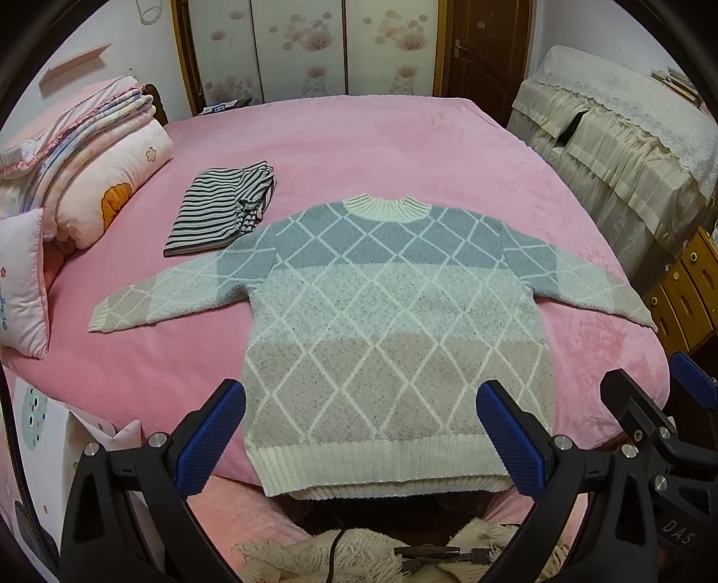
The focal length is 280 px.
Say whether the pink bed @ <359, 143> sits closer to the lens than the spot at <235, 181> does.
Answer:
No
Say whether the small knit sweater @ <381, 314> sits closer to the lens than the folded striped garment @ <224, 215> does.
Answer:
Yes
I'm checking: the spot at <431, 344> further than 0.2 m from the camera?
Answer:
Yes
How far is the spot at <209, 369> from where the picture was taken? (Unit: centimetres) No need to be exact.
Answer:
35 cm
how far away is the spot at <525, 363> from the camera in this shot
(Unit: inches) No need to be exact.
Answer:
13 in
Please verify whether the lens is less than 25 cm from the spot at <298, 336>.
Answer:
No
